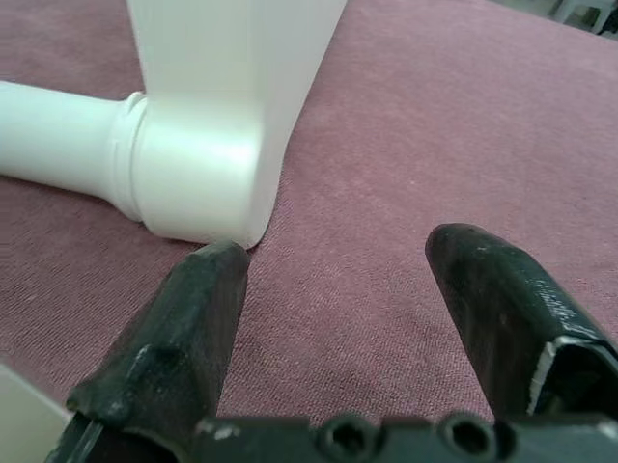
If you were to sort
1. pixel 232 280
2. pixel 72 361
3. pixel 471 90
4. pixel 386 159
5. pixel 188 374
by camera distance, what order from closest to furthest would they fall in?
pixel 188 374 < pixel 232 280 < pixel 72 361 < pixel 386 159 < pixel 471 90

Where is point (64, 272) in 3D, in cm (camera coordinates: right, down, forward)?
(-9.1, 1.7, 14.5)

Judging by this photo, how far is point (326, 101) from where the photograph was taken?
0.27 m

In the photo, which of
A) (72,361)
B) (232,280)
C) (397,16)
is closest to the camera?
(232,280)

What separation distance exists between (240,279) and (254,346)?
0.170 feet

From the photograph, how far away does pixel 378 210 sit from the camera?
7.63 inches

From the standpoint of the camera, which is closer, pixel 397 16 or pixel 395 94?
pixel 395 94

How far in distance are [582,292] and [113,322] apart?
204mm

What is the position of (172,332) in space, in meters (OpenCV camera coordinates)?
(-0.021, 0.016, 0.061)

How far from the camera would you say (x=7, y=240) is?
0.490 feet

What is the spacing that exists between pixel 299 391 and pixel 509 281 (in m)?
0.09

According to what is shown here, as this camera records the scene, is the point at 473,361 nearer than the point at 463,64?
Yes

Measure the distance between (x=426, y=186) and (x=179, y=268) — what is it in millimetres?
170

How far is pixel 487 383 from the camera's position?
0.248 feet

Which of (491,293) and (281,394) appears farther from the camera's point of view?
(281,394)

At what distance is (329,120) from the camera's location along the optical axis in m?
0.25

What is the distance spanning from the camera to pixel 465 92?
0.32 meters

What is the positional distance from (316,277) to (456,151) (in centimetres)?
14.6

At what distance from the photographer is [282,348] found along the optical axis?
13.8cm

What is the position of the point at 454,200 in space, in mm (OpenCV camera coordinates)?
(80, -15, 214)

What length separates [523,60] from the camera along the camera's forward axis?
1.389ft

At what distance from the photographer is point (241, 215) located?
14.6 centimetres

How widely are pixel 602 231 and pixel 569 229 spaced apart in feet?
0.07
